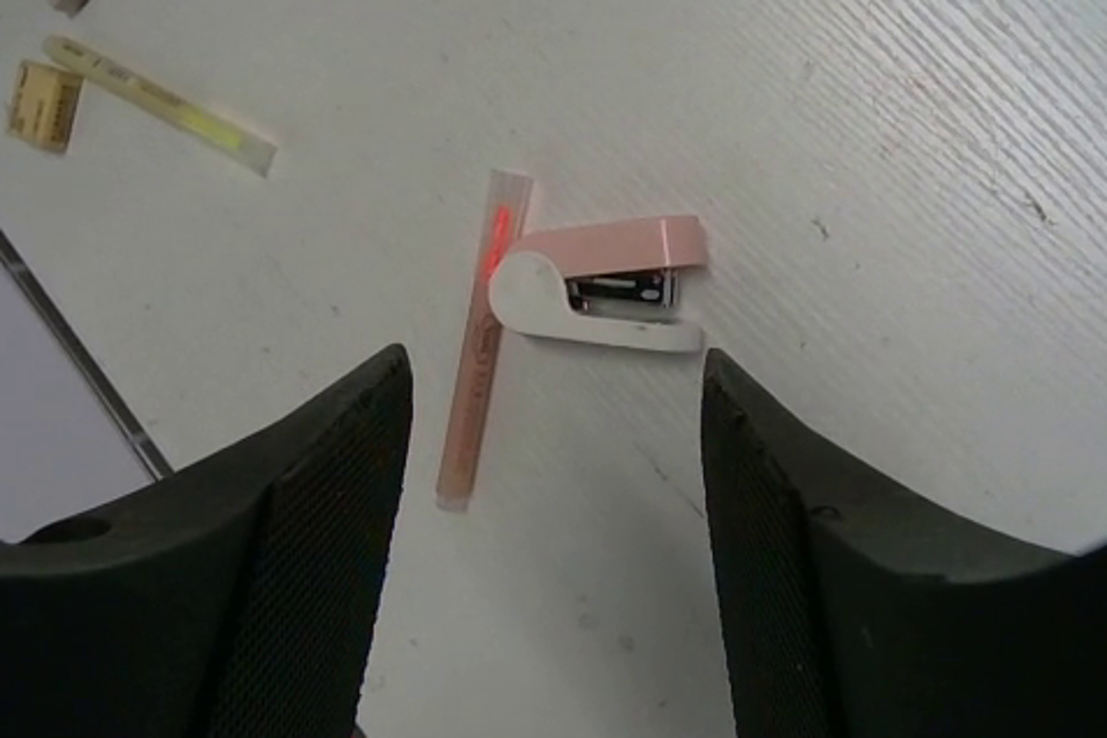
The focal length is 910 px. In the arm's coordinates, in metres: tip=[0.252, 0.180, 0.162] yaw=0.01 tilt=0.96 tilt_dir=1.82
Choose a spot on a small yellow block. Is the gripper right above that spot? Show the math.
Small yellow block: at (42, 114)
Going straight down, the gripper lands at: (722, 334)
Offset right in the image ≈ -0.277 m
Offset up in the image ≈ 0.085 m
Image right, in the arm's axes = (cos(yaw), sin(yaw)) = (cos(0.01), sin(0.01)) = (1.000, 0.010)
Image up, in the arm's axes = (-sin(yaw), cos(yaw)) = (-0.010, 1.000)
Move = offset right × image right + offset up × image up = -0.277 × (1.000, 0.010) + 0.085 × (-0.010, 1.000) = (-0.278, 0.082) m
Goal = tip + move = (0.252, 0.180) + (-0.278, 0.082) = (-0.026, 0.262) m
Distance to move = √((-0.278)² + 0.082²) = 0.290 m
Lined up (within 0.02 m)? 0.290 ≥ 0.02, so no
